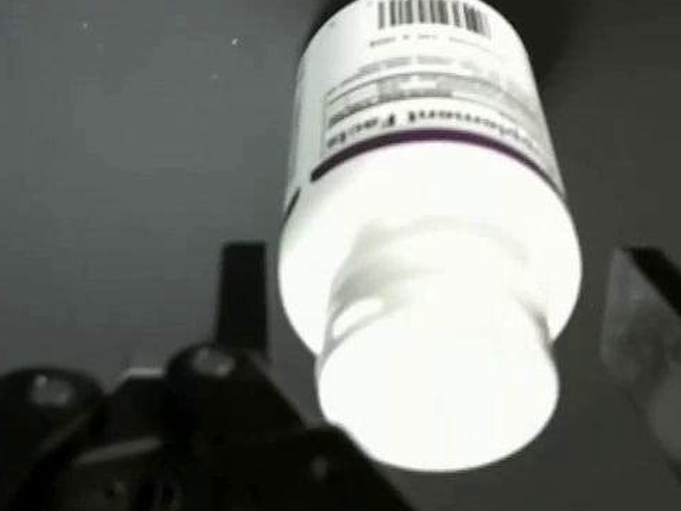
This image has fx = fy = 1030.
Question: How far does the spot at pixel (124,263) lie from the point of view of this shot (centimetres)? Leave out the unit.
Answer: 27.8

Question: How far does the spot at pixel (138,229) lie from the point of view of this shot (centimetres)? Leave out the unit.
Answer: 27.2

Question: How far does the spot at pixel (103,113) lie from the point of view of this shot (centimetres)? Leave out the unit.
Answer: 25.4

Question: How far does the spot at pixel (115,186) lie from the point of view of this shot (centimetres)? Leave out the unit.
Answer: 26.5

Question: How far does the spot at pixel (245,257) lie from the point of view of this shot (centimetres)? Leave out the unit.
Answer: 15.5

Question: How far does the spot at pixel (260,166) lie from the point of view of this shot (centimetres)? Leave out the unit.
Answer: 26.2

